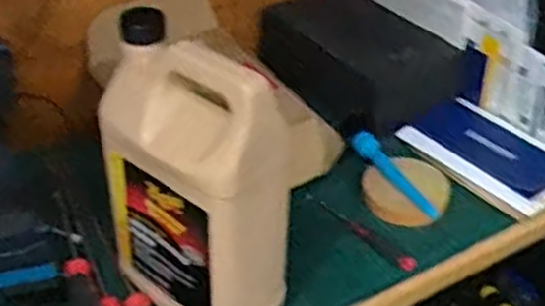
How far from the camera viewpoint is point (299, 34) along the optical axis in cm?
113.4

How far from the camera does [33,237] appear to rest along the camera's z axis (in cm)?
78.5

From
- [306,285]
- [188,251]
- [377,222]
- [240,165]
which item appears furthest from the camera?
[377,222]

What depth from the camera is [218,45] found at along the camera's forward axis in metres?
1.08

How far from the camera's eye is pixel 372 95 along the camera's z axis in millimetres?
1071

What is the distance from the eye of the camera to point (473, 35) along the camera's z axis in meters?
1.05

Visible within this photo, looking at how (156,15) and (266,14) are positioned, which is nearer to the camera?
(156,15)

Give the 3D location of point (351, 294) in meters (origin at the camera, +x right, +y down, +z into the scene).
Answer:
(0.085, 0.152, 0.826)

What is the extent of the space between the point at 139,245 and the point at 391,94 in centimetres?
46.4

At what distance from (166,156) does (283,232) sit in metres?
0.14

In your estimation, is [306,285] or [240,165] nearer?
[240,165]

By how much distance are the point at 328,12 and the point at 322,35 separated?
0.04 m

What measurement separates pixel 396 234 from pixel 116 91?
1.261ft

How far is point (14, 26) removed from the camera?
1.11m

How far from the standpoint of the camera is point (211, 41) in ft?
3.53

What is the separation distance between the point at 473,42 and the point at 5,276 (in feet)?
2.19

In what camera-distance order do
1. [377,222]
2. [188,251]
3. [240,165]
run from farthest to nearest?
[377,222]
[188,251]
[240,165]

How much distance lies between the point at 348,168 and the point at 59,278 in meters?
0.36

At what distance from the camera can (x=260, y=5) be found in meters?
1.11

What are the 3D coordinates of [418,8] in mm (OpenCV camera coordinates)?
(206, -204, 1085)

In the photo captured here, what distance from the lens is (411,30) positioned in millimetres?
1083

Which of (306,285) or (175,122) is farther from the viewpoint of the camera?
(306,285)

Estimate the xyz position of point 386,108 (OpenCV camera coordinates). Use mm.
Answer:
(158, -61, 1065)
